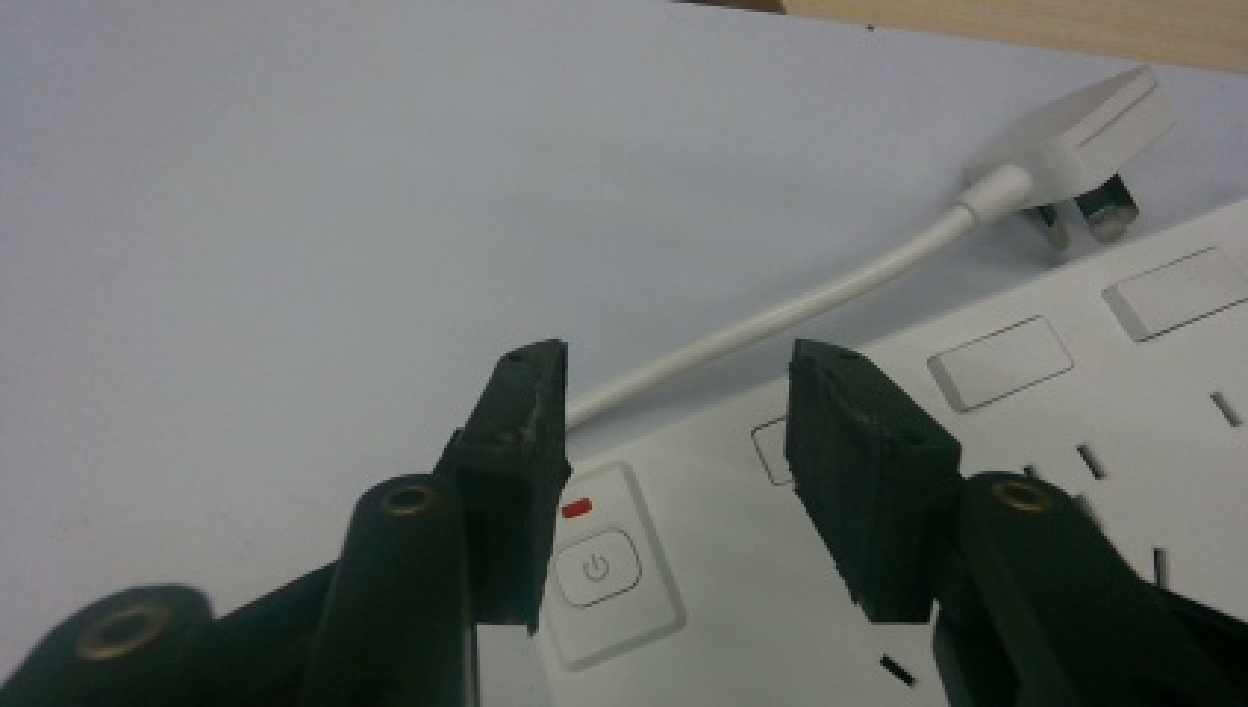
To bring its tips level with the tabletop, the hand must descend 64 mm.
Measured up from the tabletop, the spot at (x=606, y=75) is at 0 mm.
